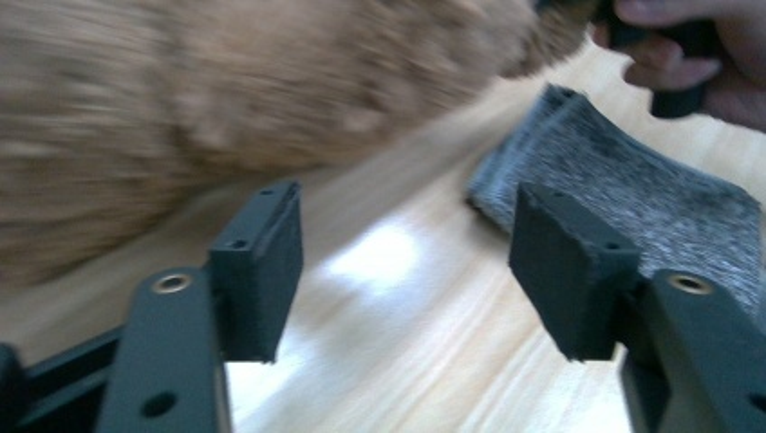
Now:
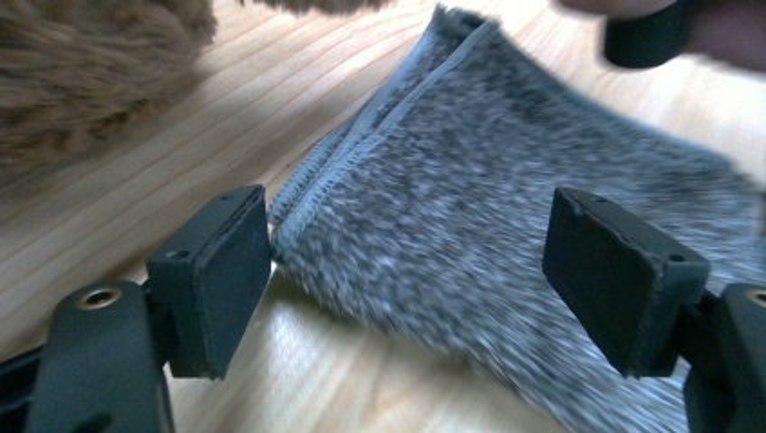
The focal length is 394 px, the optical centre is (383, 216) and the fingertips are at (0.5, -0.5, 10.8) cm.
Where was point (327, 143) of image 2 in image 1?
[496, 153]
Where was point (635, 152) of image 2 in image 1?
[676, 179]
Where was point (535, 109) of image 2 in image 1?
[609, 148]
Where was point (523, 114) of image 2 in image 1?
[600, 150]
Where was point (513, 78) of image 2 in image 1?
[594, 129]
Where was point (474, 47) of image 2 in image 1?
[570, 109]
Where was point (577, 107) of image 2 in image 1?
[636, 149]
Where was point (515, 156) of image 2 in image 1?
[599, 174]
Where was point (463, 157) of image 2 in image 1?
[569, 171]
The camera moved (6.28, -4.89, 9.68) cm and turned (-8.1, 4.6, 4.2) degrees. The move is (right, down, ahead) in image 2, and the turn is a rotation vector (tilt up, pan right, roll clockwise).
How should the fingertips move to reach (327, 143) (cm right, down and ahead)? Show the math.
Match in image 1: (496, 153)
Lens distortion: small
With the camera's turn undone = (496, 153) rotated by (8.1, -4.6, -4.2) degrees = (459, 89)
Disparity in x = 459 − 327 = 132 px
Pixels from centre = 459 − 383 = 76 px
Depth = (focal length × move right − pixels from centre × move ahead) / disparity = (394 × 6.28 − 76 × 9.68) / 132 = (2474.32 − 735.68) / 132 = 1738.64 / 132 = 13.2 cm
Right of the camera = (x − centre x) × depth / focal length = (327 − 383) × 13.2 / 394 = -1.9 cm
Down from the camera = (y − centre y) × depth / focal length = (143 − 216) × 13.2 / 394 = -2.4 cm
Offset = (right, down, depth) − fingertips = (-1.9, -2.4, 13.2) − (0.5, -0.5, 10.8) = (-2.4, -1.9, 2.4) cm
Between the fingers? no
